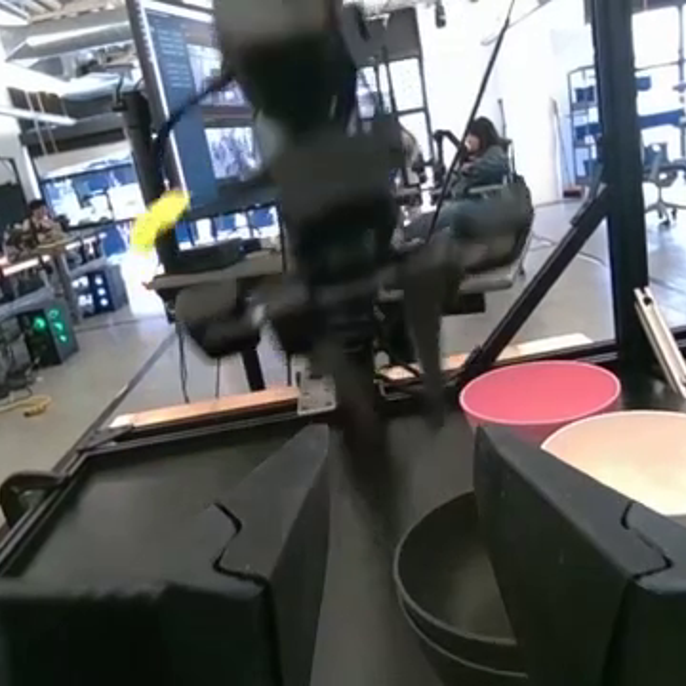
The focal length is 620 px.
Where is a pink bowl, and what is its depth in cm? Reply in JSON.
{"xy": [536, 397], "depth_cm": 66.1}
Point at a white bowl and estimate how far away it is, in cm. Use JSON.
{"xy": [671, 458], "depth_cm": 49.2}
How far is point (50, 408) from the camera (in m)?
4.051
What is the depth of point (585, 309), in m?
3.252
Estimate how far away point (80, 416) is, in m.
3.820
